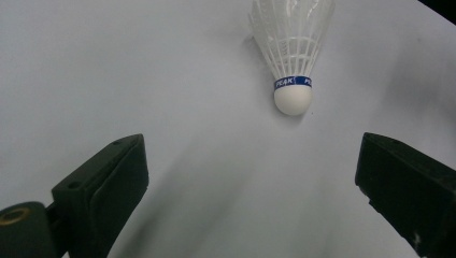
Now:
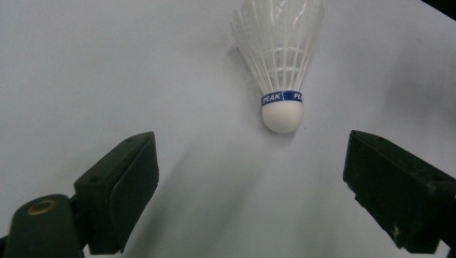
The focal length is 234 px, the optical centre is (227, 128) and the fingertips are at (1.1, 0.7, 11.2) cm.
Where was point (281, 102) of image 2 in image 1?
[292, 86]
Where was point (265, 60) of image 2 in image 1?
[279, 48]
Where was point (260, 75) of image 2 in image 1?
[274, 62]
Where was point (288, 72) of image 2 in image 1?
[301, 59]
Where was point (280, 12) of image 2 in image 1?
[295, 4]
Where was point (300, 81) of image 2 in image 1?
[310, 68]
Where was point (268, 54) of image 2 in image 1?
[282, 42]
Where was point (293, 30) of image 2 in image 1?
[306, 21]
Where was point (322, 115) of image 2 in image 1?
[327, 103]
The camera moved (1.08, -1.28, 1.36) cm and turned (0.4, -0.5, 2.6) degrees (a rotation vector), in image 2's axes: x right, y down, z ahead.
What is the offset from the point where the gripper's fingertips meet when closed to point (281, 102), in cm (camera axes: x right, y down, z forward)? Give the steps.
Same point in image 1: (292, 86)
Lens distortion: small
Corrected for the turn = (292, 86) rotated by (-0.4, 0.5, -2.6) degrees = (292, 85)
Shift in y = 85 - 102 = -17 px
Pixels from centre = 85 - 128 = -43 px
Depth = (focal length × move down - pixels from centre × move ahead) / shift = (234 × (-1.28) - (-43) × 1.36) / (-17) = (-299.52 - (-58.48)) / (-17) = -241.04 / (-17) = 14.2 cm
Right of the camera = (x - centre x) × depth / focal length = (281 - 227) × 14.2 / 234 = 3.3 cm
Down from the camera = (y - centre y) × depth / focal length = (102 - 128) × 14.2 / 234 = -1.6 cm
From the fingertips = (right, down, depth) - fingertips = (3.3, -1.6, 14.2) - (1.1, 0.7, 11.2) = (2.2, -2.3, 3.0) cm
Would the fingertips close on that exact spot? no
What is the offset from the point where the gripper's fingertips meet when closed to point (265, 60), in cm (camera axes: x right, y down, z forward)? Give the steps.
Same point in image 1: (279, 48)
Lens distortion: small
Corrected for the turn = (279, 48) rotated by (-0.4, 0.5, -2.6) degrees = (277, 47)
Shift in y = 47 - 60 = -13 px
Pixels from centre = 47 - 128 = -81 px
Depth = (focal length × move down - pixels from centre × move ahead) / shift = (234 × (-1.28) - (-81) × 1.36) / (-13) = (-299.52 - (-110.16)) / (-13) = -189.36 / (-13) = 14.6 cm
Right of the camera = (x - centre x) × depth / focal length = (265 - 227) × 14.6 / 234 = 2.4 cm
Down from the camera = (y - centre y) × depth / focal length = (60 - 128) × 14.6 / 234 = -4.2 cm
From the fingertips = (right, down, depth) - fingertips = (2.4, -4.2, 14.6) - (1.1, 0.7, 11.2) = (1.3, -4.9, 3.4) cm
Would the fingertips close on that exact spot? no
